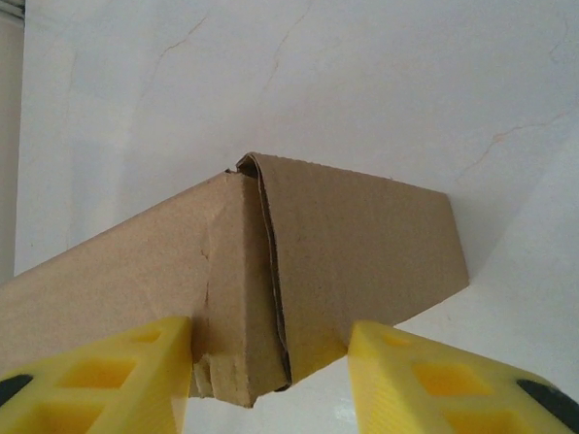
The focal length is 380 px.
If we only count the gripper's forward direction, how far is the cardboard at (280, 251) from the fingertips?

0.008m ahead.

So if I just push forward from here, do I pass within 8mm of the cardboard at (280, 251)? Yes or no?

No

